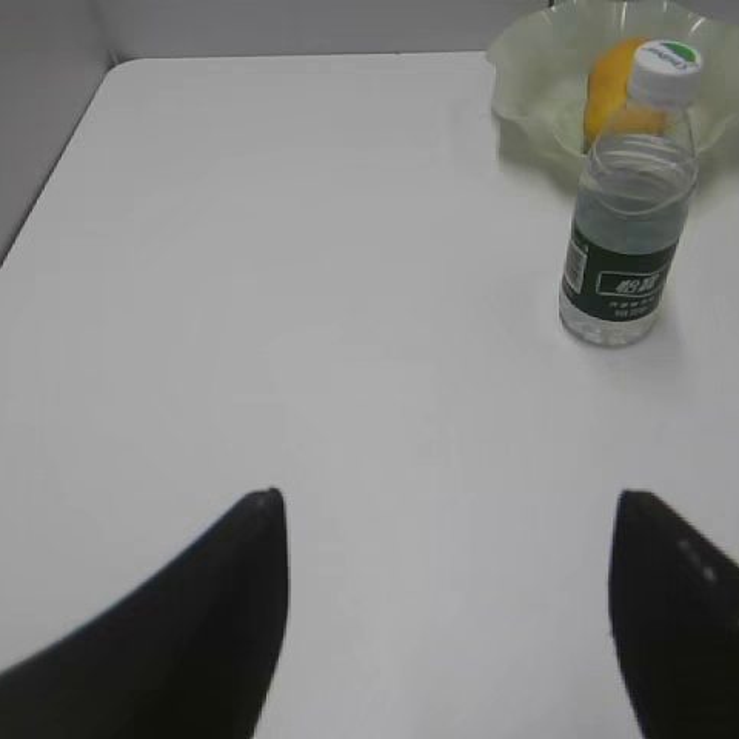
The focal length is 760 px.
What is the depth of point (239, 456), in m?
0.40
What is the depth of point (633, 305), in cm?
41.8
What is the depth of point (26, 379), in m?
0.44
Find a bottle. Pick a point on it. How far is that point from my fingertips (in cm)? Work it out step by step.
Where the fingertips would meet: pixel (447, 565), depth ~ 12.0 cm
Bottle: pixel (639, 170), depth ~ 36.3 cm
Forward = object depth - fingertip depth = 36.3 - 12.0 = 24.3 cm
Right of the fingertips ~ 9.7 cm
Down from the fingertips ~ -11.7 cm
Straight-line distance = sqrt(forward**2 + right**2 + down**2) = sqrt(24.3**2 + 9.7**2 + (-11.7)**2) = 28.7 cm
